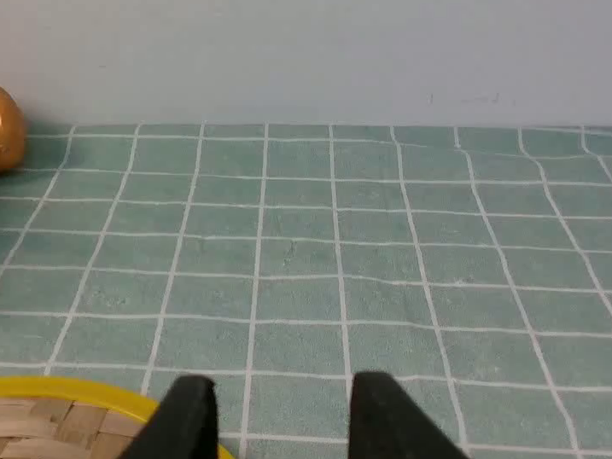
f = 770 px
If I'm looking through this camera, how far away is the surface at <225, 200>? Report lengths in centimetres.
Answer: 48.0cm
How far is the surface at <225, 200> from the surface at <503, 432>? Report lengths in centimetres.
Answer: 22.9cm
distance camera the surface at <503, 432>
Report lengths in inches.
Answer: 12.6in
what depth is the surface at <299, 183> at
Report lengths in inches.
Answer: 19.8in
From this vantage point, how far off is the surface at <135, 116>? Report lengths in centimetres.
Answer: 56.5cm
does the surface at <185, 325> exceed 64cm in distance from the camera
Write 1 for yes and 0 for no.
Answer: 0
